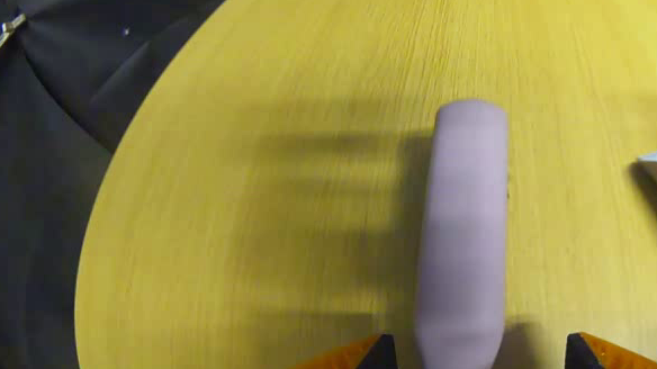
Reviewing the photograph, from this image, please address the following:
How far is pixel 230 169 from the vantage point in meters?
0.273

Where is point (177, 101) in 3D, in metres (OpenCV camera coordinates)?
(-0.172, -0.094, 0.358)

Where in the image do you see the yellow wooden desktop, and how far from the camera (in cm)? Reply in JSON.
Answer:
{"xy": [262, 221], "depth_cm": 23.7}

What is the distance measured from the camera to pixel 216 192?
0.873 ft

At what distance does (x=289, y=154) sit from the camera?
258 millimetres

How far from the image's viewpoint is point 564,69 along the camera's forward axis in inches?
8.54

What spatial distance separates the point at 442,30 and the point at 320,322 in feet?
0.900

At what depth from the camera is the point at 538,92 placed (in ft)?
0.701

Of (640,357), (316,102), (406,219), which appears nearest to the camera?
(640,357)

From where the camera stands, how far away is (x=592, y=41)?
0.222 meters

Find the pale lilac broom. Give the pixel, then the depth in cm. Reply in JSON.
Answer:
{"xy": [462, 221], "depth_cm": 12.8}

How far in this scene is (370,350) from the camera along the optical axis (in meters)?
0.127

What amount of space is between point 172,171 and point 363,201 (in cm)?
18.5

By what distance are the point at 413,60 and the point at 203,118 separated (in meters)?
0.198

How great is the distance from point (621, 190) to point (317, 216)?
18.8cm

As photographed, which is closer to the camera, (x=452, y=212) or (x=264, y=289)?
(x=452, y=212)

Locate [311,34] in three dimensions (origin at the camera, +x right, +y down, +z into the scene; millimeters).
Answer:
(-29, -166, 336)

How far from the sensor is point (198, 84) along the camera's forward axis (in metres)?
0.359

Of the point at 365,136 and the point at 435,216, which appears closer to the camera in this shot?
the point at 435,216
